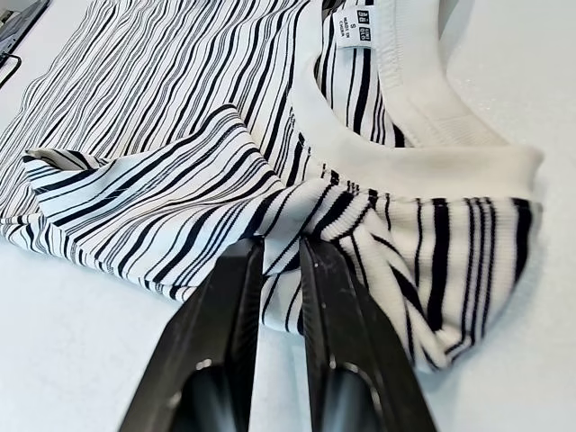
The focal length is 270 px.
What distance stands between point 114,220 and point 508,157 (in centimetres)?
18.5

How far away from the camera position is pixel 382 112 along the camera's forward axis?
0.125 m

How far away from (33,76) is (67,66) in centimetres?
9.6

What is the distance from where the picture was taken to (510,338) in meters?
0.083

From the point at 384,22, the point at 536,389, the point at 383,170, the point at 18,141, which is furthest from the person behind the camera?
the point at 18,141

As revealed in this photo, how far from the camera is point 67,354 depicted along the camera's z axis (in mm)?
149

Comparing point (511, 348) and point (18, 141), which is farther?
point (18, 141)

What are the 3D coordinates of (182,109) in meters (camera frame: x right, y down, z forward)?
(-0.077, -0.087, 0.196)

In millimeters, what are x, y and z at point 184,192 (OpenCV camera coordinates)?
(-56, -21, 145)

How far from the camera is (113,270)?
147 mm

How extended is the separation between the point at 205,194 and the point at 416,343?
4.38 inches

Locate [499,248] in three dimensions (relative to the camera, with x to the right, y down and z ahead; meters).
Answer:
(0.065, 0.006, 0.084)

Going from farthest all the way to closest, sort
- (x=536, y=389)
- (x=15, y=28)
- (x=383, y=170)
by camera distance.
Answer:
(x=15, y=28), (x=383, y=170), (x=536, y=389)

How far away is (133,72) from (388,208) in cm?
27.2

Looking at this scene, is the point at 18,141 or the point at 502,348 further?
the point at 18,141

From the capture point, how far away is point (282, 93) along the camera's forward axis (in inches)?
6.13

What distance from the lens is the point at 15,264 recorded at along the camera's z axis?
0.200m

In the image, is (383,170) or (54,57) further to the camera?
(54,57)

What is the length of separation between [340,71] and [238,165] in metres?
0.072

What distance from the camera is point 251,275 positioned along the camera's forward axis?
0.072 meters

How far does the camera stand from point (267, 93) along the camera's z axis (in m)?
0.161

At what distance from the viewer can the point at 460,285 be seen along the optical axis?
0.083 m

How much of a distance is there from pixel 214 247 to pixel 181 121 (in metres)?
0.118
